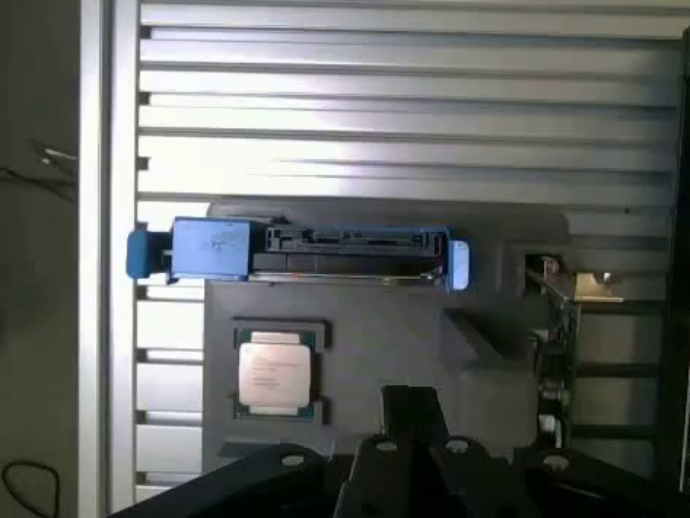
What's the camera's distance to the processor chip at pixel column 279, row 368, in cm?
About 34.2 cm from the camera.
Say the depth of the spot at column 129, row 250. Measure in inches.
Estimated at 7.5 in.
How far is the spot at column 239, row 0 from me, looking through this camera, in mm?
350 mm from the camera.
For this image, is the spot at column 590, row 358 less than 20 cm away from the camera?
no
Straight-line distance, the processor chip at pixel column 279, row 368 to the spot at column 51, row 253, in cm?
My estimate is 108.2 cm.
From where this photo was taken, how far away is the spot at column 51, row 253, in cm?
About 124.5 cm from the camera.
